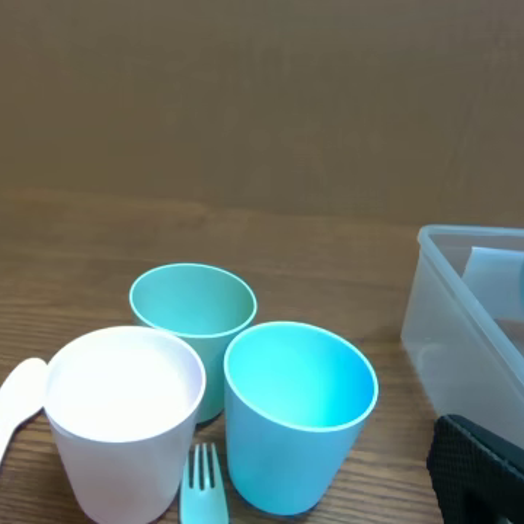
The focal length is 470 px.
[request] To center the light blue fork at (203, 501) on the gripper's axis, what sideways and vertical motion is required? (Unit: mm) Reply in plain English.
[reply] To center the light blue fork at (203, 501) on the tool axis, the gripper moves 1 millimetre to the right and 156 millimetres down.
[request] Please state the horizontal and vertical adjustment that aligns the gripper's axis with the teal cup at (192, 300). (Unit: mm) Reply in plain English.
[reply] The sideways and vertical offset from the gripper's axis to the teal cup at (192, 300) is 6 millimetres to the left and 92 millimetres down.
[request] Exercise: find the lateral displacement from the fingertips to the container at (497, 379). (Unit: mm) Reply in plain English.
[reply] The lateral move that lines the hand up with the container at (497, 379) is 158 millimetres to the right.
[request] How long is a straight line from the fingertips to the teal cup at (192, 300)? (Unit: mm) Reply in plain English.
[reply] The gap between the jaw tips and the teal cup at (192, 300) is about 228 millimetres.
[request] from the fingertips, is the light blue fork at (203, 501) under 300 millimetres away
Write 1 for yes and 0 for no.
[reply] 1
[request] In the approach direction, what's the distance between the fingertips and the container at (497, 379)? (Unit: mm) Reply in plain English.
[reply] The fingertips would come level with the container at (497, 379) after a forward move of 128 millimetres.
